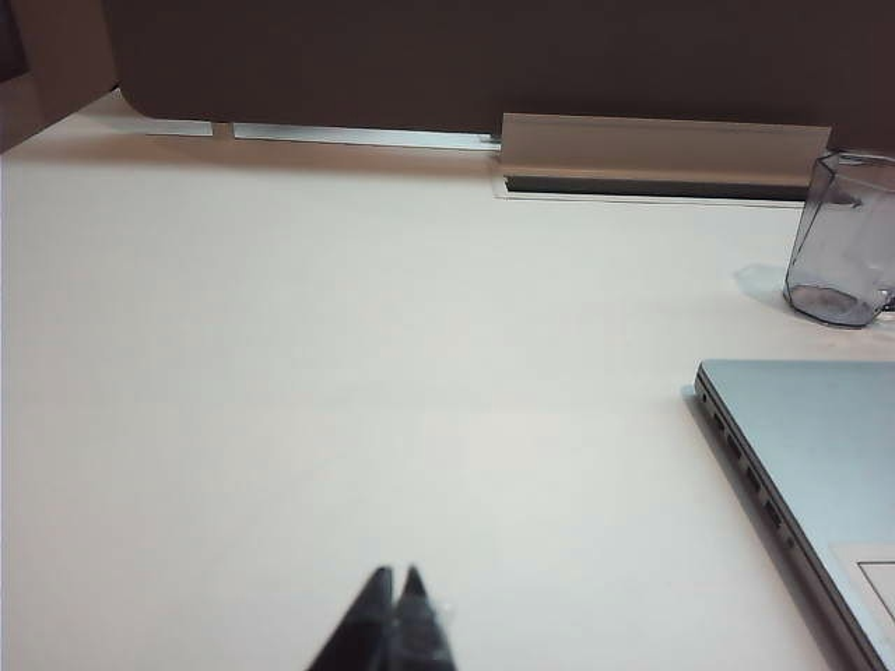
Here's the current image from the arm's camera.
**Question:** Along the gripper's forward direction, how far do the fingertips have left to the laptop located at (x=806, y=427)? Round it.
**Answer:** 20 centimetres more.

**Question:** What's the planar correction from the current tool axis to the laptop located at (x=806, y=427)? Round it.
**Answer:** Shift 18 centimetres to the right and 12 centimetres down.

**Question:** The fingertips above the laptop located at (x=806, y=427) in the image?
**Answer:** No.

